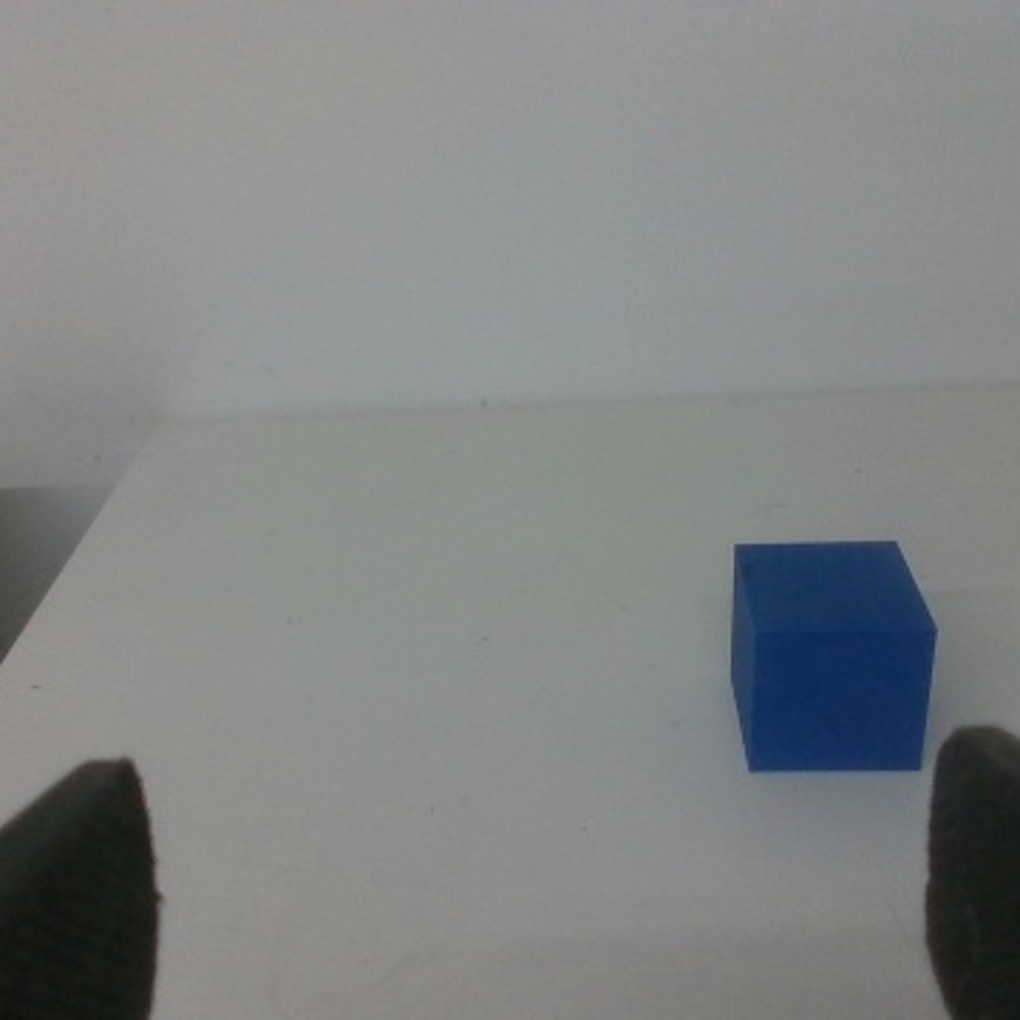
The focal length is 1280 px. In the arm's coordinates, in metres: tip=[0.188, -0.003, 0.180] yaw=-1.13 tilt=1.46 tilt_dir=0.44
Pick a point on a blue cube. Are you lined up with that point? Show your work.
Blue cube: at (831, 658)
Spot straight below the gripper: below the image
Offset right in the image ≈ 0.085 m
Offset up in the image ≈ 0.214 m
Image right, in the arm's axes = (cos(yaw), sin(yaw)) = (cos(-1.13), sin(-1.13)) = (0.427, -0.904)
Image up, in the arm's axes = (-sin(yaw), cos(yaw)) = (0.904, 0.427)
Move = offset right · image right + offset up · image up = 0.085 · (0.427, -0.904) + 0.214 · (0.904, 0.427) = (0.230, 0.015) m
Target = tip + move = (0.188, -0.003) + (0.230, 0.015) = (0.418, 0.012) m
Distance to move = √(0.230² + 0.015²) = 0.230 m
Lined up (within 0.02 m)? 0.230 ≥ 0.02, so no
